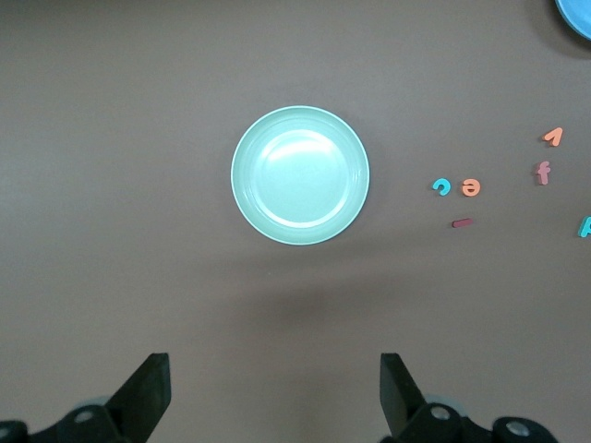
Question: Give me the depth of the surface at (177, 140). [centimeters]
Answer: 53.6cm

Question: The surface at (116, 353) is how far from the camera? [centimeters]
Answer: 59.0cm

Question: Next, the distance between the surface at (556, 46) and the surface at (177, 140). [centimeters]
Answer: 55.4cm

